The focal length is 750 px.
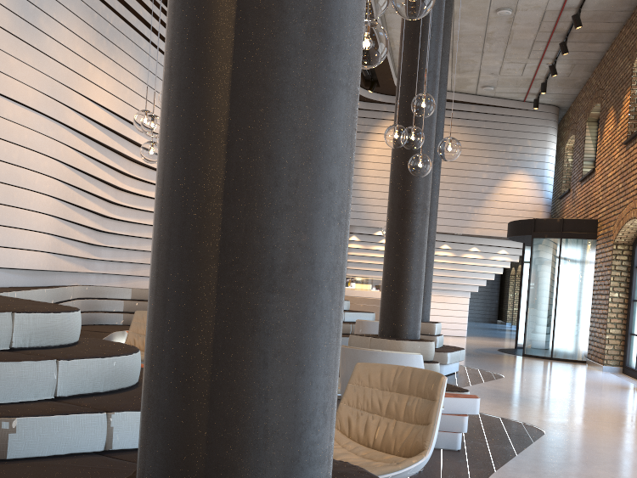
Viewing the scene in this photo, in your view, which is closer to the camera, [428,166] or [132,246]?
[428,166]

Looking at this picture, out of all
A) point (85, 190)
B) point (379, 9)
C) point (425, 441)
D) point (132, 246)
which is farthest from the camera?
point (132, 246)

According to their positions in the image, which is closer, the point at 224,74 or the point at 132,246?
the point at 224,74

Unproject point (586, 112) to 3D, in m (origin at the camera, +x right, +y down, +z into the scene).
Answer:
(5.93, -2.78, 16.88)

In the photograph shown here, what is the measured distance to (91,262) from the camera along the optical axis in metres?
9.84

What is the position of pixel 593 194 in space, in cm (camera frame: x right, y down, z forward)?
(552, -88, 1518)

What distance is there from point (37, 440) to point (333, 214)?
2.01m

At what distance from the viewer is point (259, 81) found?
1289 mm

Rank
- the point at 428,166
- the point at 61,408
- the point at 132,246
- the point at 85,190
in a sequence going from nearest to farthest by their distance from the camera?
the point at 61,408 < the point at 428,166 < the point at 85,190 < the point at 132,246

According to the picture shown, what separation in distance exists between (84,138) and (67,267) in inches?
57.7

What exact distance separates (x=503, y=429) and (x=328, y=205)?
18.2ft

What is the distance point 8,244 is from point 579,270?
36.4ft

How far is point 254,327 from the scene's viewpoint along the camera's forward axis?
127 centimetres

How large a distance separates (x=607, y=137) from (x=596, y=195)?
1180mm

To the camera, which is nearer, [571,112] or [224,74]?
[224,74]

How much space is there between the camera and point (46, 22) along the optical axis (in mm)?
7032

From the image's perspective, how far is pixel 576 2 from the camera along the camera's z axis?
42.3ft

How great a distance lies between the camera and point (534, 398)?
8.51m

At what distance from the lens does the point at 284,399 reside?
128 centimetres

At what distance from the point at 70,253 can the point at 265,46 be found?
24.7ft

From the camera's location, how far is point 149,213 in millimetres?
10429

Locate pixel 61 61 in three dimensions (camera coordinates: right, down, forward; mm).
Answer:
(-2449, -1681, 7318)

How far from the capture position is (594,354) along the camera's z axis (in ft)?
44.5
